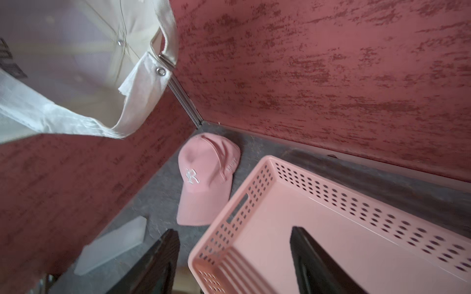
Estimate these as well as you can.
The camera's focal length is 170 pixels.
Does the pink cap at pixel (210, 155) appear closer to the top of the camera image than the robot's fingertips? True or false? True.
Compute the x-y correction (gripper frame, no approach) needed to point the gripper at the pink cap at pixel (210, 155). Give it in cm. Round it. To line the gripper up with the pink cap at pixel (210, 155) in its own frame, it should move 6 centimeters to the left and 14 centimeters down.
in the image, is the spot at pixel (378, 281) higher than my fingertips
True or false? False.
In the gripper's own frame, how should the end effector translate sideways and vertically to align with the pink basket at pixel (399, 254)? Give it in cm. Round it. The sideways and vertical offset from the gripper's axis to the pink basket at pixel (399, 254) is 25 centimeters to the right and 16 centimeters down.
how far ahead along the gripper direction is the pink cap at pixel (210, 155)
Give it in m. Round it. 0.33 meters along the approach axis.
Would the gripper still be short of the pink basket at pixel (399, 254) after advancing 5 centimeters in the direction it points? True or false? true
